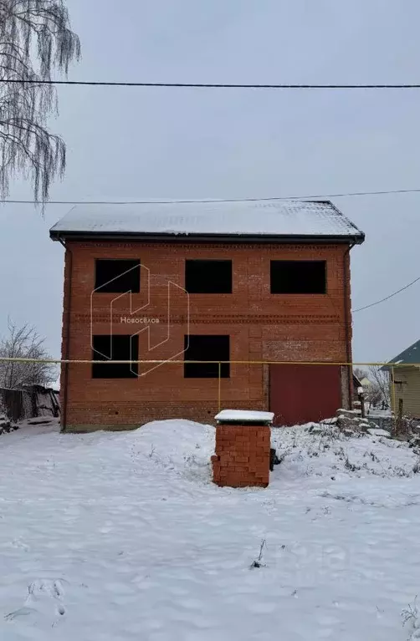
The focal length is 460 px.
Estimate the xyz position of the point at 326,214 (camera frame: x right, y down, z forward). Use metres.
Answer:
(4.26, -3.87, 16.92)

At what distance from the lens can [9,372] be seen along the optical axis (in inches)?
942

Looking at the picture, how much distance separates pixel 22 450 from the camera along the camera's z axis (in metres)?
9.58

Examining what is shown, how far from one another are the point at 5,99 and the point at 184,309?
7.39 meters

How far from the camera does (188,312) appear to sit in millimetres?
14766

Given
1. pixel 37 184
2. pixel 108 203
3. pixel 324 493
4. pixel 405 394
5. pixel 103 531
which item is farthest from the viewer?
pixel 405 394

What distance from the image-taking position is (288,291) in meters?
18.4

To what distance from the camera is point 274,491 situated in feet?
21.6

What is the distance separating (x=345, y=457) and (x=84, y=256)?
1013cm

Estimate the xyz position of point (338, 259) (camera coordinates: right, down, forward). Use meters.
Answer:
(4.15, -1.97, 15.00)

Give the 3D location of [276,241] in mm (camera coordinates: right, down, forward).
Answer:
(2137, -2526, 14906)

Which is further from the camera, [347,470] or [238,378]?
[238,378]

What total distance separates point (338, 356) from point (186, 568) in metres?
11.6

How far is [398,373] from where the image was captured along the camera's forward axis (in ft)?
89.5

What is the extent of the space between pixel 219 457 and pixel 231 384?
754 centimetres

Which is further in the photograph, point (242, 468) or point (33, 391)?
point (33, 391)

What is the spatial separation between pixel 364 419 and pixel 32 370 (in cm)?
1893

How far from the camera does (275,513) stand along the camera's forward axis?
5.48 metres

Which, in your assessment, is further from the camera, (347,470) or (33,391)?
(33,391)

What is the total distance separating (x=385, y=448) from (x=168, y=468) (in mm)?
4922

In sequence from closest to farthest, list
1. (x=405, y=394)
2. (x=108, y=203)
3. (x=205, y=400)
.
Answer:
(x=205, y=400), (x=108, y=203), (x=405, y=394)

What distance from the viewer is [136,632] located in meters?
2.87

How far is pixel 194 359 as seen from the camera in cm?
1608
